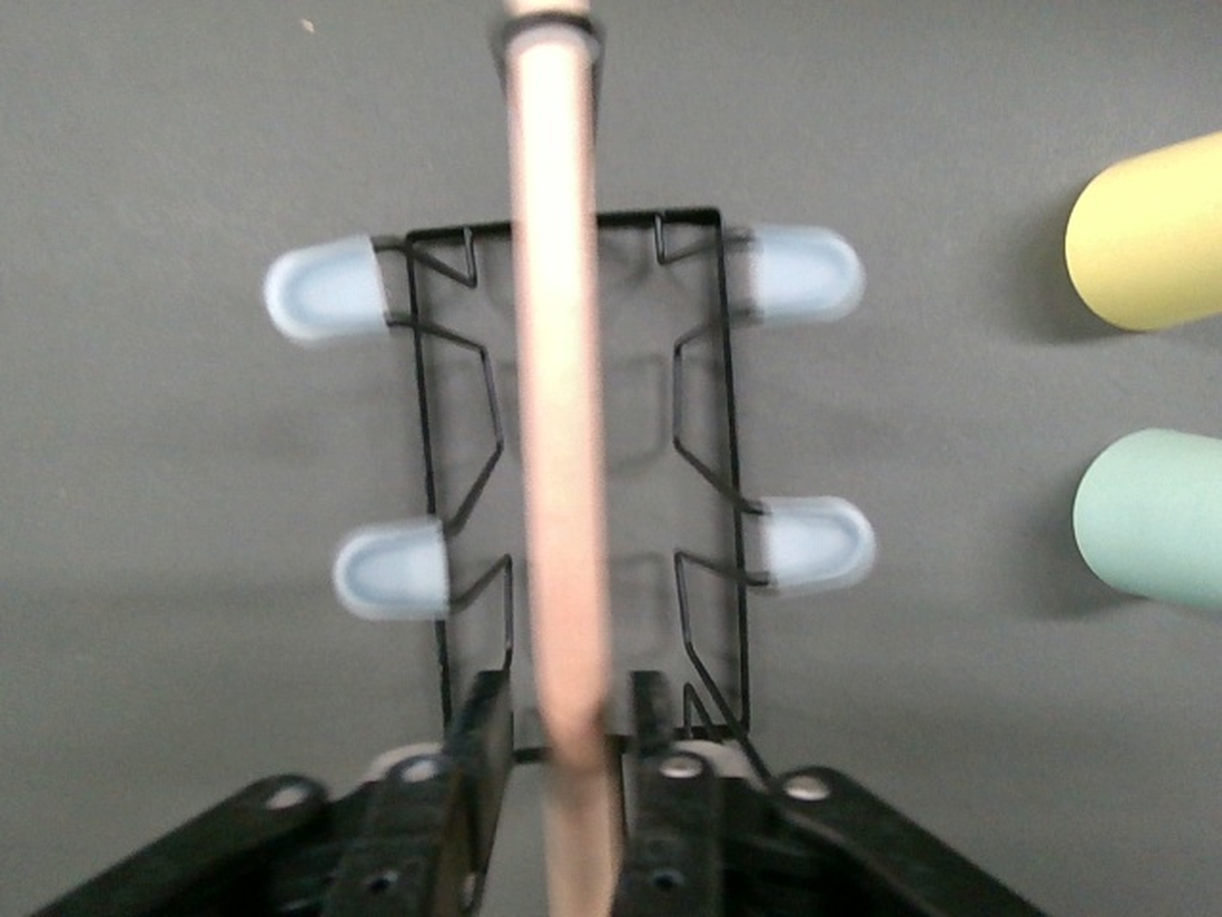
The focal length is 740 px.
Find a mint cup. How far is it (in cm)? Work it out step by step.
Location: (1148, 507)
Endpoints: (1147, 430), (1147, 597)
Size in the image = 597 - 430 = 167 px
True size ≈ 7.4 cm
Distance = focal length × true size / size in the image = 740 × 7.4 / 167 = 32.8 cm
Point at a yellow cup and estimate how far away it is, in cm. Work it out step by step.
Location: (1142, 237)
Endpoints: (1143, 155), (1143, 329)
Size in the image = 329 - 155 = 174 px
True size ≈ 7.1 cm
Distance = focal length × true size / size in the image = 740 × 7.1 / 174 = 30.2 cm
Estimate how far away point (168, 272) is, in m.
0.310
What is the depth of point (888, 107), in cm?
32.2
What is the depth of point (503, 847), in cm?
33.5
